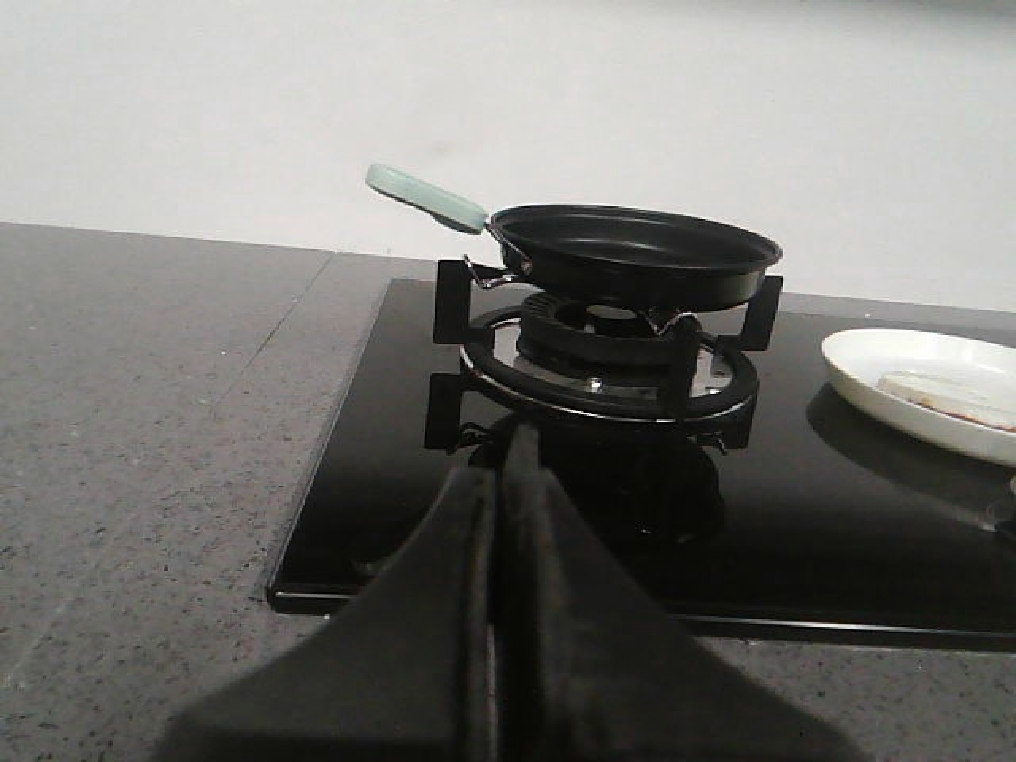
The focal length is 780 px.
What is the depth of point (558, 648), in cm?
7.3
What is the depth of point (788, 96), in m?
0.695
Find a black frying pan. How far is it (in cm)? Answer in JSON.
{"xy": [632, 265], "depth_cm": 37.0}
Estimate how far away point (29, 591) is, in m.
0.245
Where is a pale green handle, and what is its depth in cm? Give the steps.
Location: (456, 213)
Endpoints: (367, 173), (484, 225)
Apparent size = √((484 - 367)² + (225 - 173)²) = 128 px
Actual size ≈ 6.2 cm
Depth = focal length · actual size / apparent size = 780 · 6.2 / 128 = 37.8 cm
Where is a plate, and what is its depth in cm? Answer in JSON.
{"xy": [859, 356], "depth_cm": 50.9}
